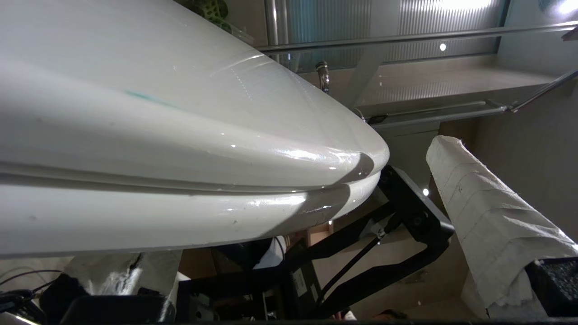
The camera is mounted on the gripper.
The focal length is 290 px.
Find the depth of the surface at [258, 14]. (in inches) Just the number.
59.4
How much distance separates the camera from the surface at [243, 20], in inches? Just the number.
59.1
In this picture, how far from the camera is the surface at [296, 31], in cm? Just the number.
157.2
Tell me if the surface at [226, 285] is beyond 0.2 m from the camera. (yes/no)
yes
